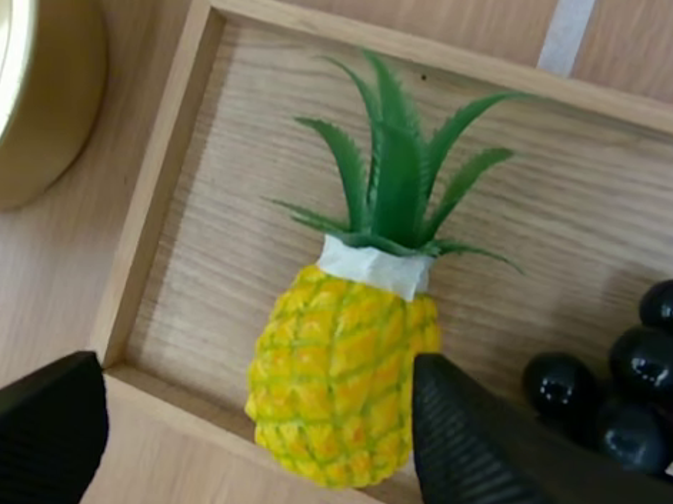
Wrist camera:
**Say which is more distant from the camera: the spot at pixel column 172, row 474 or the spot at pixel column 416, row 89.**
The spot at pixel column 172, row 474 is more distant.

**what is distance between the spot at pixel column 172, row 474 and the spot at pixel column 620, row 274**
I get 192mm.

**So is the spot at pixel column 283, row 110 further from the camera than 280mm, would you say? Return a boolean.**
false

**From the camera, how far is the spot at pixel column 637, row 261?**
Its depth is about 185mm.

